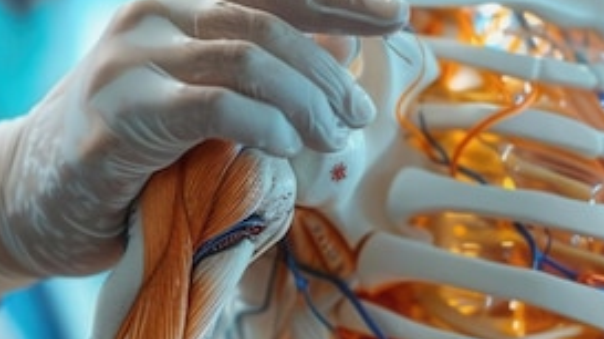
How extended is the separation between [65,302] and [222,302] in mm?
1186

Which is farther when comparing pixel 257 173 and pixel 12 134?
pixel 12 134

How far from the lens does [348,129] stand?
563mm

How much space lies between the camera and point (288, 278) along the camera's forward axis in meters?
0.64

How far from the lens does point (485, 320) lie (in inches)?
24.0

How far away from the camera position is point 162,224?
54cm

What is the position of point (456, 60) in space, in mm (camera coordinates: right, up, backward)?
(77, 54, -636)

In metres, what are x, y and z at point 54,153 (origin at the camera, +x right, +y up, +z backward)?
(-0.12, 0.01, -0.58)

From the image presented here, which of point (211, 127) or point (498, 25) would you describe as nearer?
point (211, 127)

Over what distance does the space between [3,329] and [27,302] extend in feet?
0.28

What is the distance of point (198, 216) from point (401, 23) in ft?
0.39

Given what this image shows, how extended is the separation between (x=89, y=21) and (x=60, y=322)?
7.75 feet

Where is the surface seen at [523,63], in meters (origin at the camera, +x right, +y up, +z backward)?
(0.11, 0.05, -0.62)

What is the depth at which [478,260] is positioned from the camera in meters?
0.59

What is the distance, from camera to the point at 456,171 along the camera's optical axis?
2.04 feet

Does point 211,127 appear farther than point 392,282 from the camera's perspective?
No

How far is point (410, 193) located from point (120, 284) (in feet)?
0.50

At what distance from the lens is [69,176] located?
0.56 meters

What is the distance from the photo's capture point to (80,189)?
0.56 meters

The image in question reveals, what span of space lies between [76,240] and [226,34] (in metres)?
0.13

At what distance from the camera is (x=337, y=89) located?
540mm
